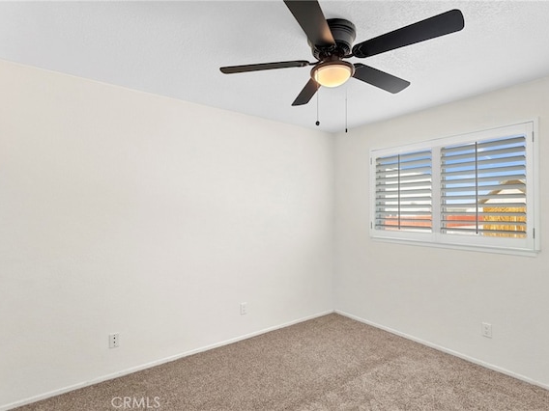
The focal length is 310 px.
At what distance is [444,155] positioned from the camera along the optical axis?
3076 millimetres

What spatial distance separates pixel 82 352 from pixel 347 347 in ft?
7.68

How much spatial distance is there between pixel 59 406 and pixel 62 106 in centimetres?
219

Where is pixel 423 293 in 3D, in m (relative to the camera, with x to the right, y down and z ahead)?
(1.56, 0.92, 3.23)

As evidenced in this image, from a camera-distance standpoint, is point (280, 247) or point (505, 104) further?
point (280, 247)

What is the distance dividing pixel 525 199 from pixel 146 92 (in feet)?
10.9

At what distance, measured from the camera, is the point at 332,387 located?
2447 mm

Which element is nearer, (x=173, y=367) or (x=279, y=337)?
(x=173, y=367)

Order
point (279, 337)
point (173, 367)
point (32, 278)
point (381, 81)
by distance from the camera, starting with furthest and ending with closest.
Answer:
point (279, 337) → point (173, 367) → point (32, 278) → point (381, 81)

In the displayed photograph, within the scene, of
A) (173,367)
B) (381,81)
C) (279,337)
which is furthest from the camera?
(279,337)

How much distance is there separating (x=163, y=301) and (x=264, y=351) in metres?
1.08

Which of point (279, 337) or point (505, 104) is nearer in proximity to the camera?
point (505, 104)

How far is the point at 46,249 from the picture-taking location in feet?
7.81

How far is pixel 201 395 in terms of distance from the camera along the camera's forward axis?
238 centimetres

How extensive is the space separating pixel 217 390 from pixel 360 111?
289 centimetres

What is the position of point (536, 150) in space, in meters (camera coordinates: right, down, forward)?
(2.10, -0.44, 2.44)

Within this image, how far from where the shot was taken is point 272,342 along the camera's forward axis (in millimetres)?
3299

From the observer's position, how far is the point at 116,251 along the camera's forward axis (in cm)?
266

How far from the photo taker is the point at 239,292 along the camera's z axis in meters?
3.38

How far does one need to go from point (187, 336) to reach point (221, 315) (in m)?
0.38

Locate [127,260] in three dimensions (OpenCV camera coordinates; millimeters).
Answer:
(-1256, 466, 2713)

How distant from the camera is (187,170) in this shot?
304 cm

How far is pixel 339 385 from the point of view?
2.47 metres
